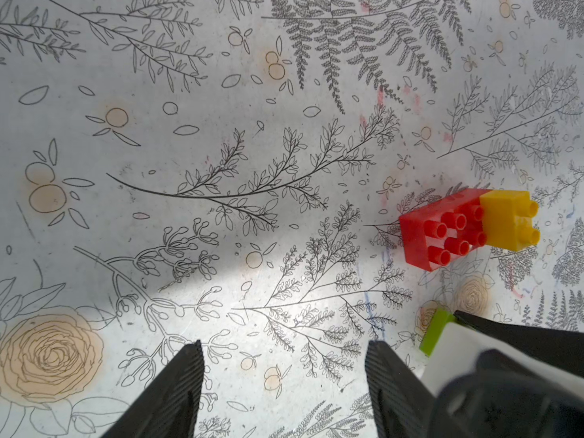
[INFO] the small yellow plastic brick at [509, 208] left/right of gripper: right
[INFO] the red studded plastic brick at [443, 231] offset from gripper (L/R) (inches; use signs: + is left): -3.8
[INFO] the small yellow plastic brick at [509, 208] height off gripper centerline, wrist view (inches; positive means up): 0.6
[INFO] hand-cam up/down offset from the tool axis to the red studded plastic brick at [443, 231] (inches; use signs: + is up): 0.1
